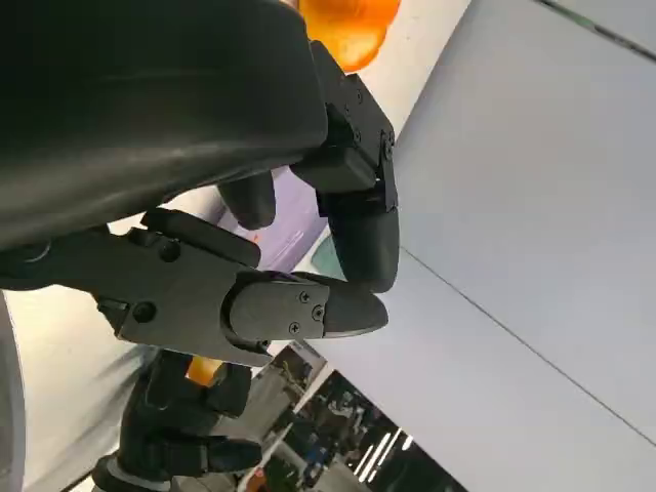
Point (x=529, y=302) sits 57.4 cm from the camera.
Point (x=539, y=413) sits 60.9 cm from the camera.
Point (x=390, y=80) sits 46.1 cm from the camera.
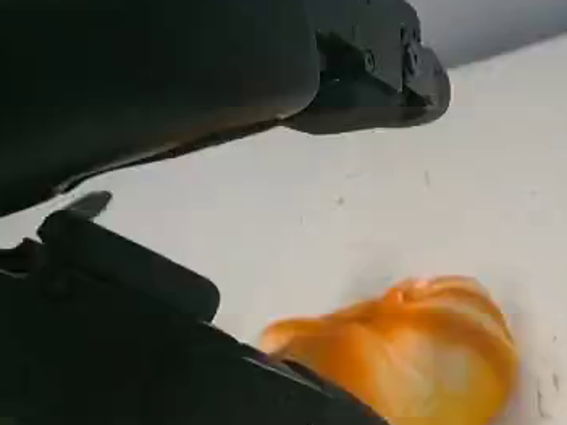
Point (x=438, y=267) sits 31.6 cm from the camera.
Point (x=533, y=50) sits 47.9 cm from the camera.
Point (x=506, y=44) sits 48.5 cm from the camera.
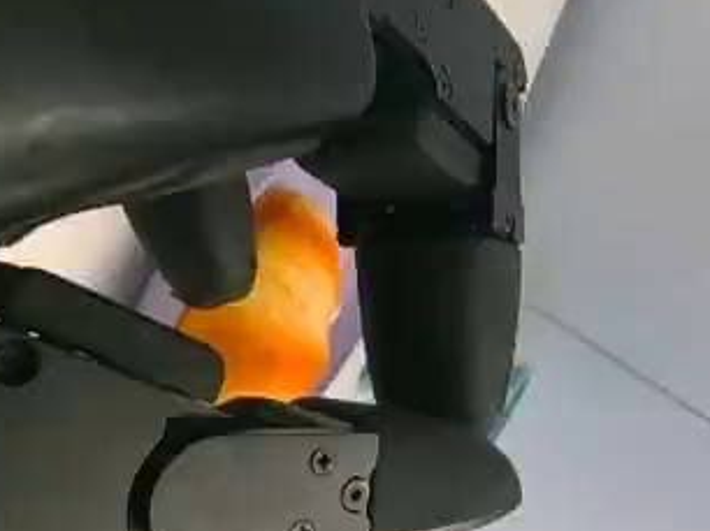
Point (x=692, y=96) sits 56.8 cm from the camera.
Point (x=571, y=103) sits 62.0 cm from the camera.
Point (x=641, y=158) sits 59.7 cm from the camera.
